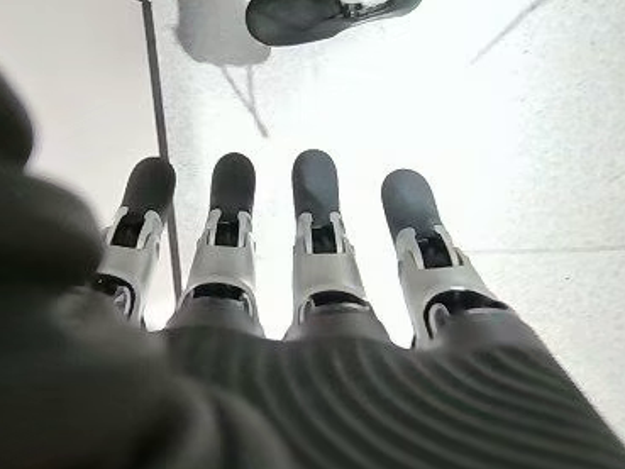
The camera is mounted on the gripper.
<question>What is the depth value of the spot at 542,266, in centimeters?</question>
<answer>The spot at 542,266 sits about 56.8 centimeters away.</answer>
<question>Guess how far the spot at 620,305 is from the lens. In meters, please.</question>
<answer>0.569 meters or so.</answer>
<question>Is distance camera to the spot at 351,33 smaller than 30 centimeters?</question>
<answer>No.</answer>
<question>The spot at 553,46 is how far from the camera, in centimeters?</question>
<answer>50.5 centimeters from the camera.</answer>
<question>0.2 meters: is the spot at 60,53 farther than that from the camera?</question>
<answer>Yes.</answer>
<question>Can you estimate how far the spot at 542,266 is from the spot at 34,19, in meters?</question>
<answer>Roughly 0.524 meters in a straight line.</answer>
